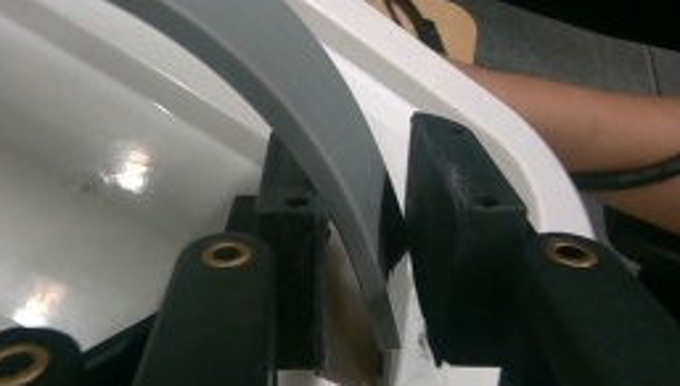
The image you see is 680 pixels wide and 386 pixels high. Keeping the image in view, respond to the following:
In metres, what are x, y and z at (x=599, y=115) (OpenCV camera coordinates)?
(0.136, -0.041, 0.306)

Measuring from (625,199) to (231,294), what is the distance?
1.062ft

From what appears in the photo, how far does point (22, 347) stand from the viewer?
6.2 cm

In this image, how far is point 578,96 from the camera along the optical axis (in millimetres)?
306

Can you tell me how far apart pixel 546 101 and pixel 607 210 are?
114 millimetres

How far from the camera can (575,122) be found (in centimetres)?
30.3

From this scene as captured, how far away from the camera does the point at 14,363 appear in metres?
0.061

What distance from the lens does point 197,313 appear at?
0.065m

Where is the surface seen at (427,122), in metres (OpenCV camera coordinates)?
(0.016, -0.013, 0.108)

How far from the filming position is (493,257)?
83 mm

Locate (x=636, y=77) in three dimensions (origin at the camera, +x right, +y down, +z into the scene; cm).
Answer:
(75.4, -29.5, 147.7)

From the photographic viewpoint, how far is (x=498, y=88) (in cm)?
29.5

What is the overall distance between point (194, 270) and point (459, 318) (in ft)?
0.129

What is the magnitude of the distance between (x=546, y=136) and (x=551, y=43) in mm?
1236

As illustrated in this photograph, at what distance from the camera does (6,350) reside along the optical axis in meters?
0.061

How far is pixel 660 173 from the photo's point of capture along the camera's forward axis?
0.316 m
